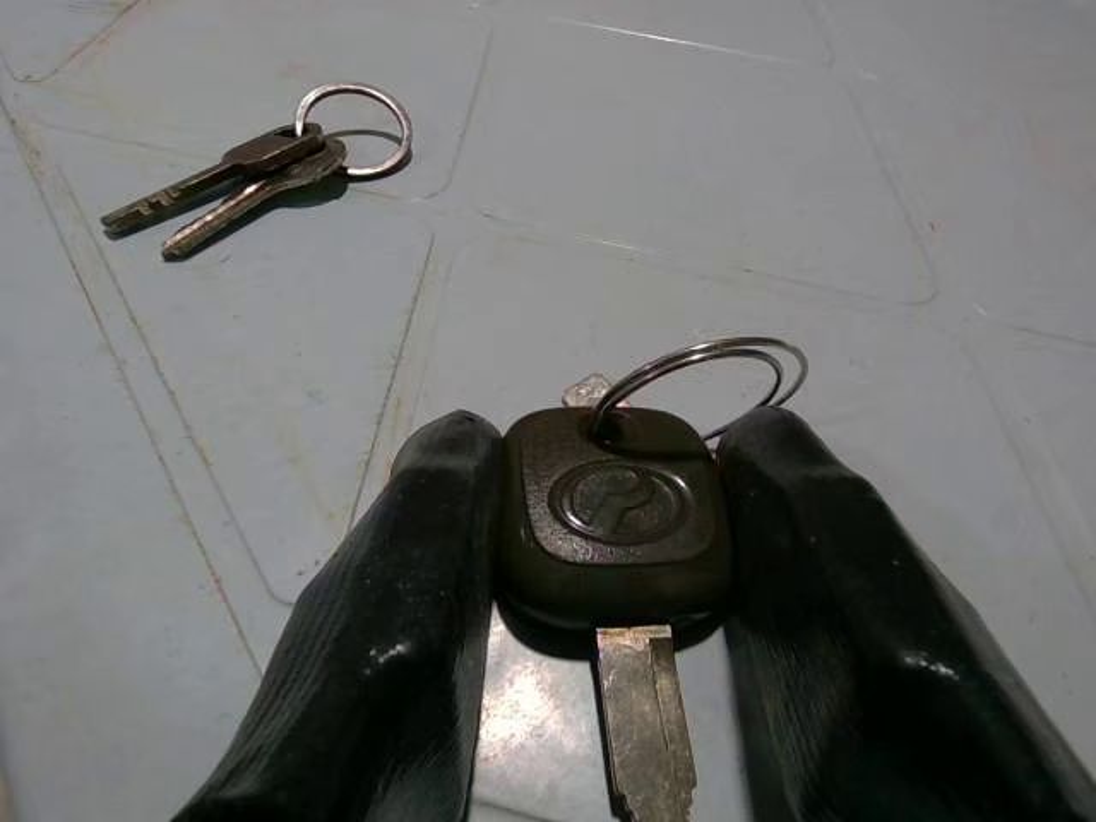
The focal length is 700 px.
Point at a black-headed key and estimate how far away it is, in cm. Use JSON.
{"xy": [613, 547], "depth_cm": 9.0}
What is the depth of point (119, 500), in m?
0.100
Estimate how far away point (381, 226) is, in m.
0.145
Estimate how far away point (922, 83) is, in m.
0.219
